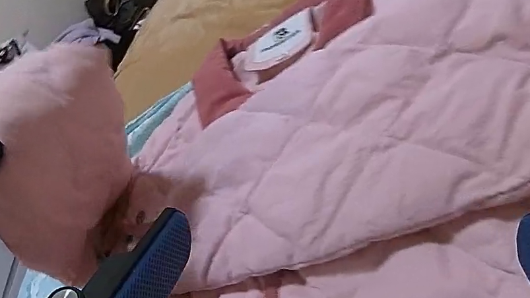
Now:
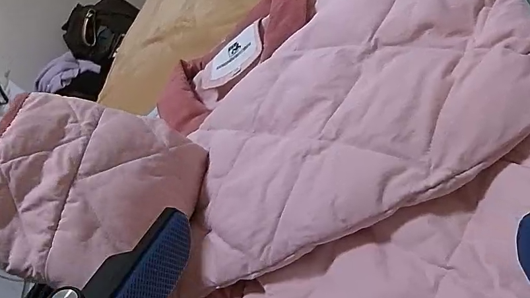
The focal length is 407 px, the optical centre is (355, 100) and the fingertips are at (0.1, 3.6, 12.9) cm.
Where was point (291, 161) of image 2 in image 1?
[355, 155]
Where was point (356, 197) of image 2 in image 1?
[425, 197]
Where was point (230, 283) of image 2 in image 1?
[269, 271]
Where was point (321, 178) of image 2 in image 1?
[388, 175]
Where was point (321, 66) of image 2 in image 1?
[389, 63]
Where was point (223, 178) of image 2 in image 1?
[270, 162]
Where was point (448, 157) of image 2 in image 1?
[522, 165]
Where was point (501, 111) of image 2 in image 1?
out of view
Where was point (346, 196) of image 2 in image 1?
[414, 195]
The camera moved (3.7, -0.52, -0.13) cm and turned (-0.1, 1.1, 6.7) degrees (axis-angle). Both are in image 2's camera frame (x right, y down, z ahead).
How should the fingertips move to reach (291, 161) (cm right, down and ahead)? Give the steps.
Match in image 1: (355, 155)
Lens distortion: small
Without the rotation = (355, 155) rotated by (0.1, -1.1, -6.7) degrees = (354, 154)
Parallax in x = 354 - 291 = 63 px
Pixels from centre = 354 - 355 = -1 px
Depth = (focal length * move right - pixels from centre * move ahead) / parallax = (407 * 3.7 - (-1) * (-0.13)) / 63 = (1505.9 - 0.13) / 63 = 1505.77 / 63 = 23.9 cm
Right of the camera = (x - centre x) * depth / focal length = (291 - 355) * 23.9 / 407 = -3.8 cm
Down from the camera = (y - centre y) * depth / focal length = (161 - 100) * 23.9 / 407 = 3.6 cm
From the fingertips = (right, down, depth) - fingertips = (-3.8, 3.6, 23.9) - (0.1, 3.6, 12.9) = (-3.9, 0.0, 11.0) cm
Between the fingers? no
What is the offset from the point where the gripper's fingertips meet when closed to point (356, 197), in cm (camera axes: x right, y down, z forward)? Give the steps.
Match in image 1: (425, 197)
Lens distortion: small
Without the rotation = (425, 197) rotated by (0.1, -1.1, -6.7) degrees = (428, 188)
Parallax in x = 428 - 356 = 72 px
Pixels from centre = 428 - 355 = 73 px
Depth = (focal length * move right - pixels from centre * move ahead) / parallax = (407 * 3.7 - 73 * (-0.13)) / 72 = (1505.9 - (-9.49)) / 72 = 1515.39 / 72 = 21.0 cm
Right of the camera = (x - centre x) * depth / focal length = (356 - 355) * 21.0 / 407 = 0.1 cm
Down from the camera = (y - centre y) * depth / focal length = (197 - 100) * 21.0 / 407 = 5.0 cm
From the fingertips = (right, down, depth) - fingertips = (0.1, 5.0, 21.0) - (0.1, 3.6, 12.9) = (0.0, 1.4, 8.1) cm
Between the fingers? no
